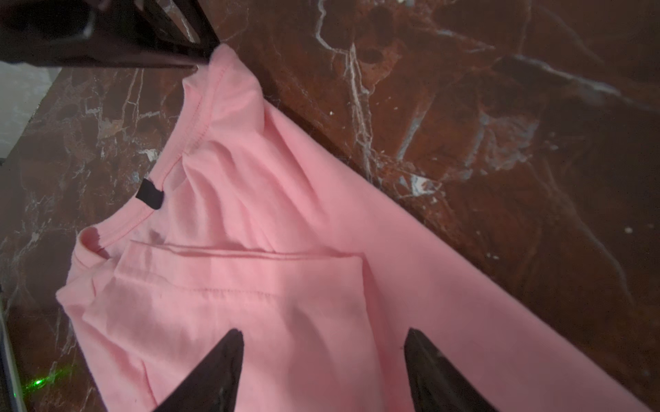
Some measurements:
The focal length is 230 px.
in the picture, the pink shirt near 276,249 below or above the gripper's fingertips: Above
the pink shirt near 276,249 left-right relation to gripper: Left
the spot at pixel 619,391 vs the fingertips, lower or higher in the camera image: Lower
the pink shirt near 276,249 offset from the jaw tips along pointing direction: 45 millimeters
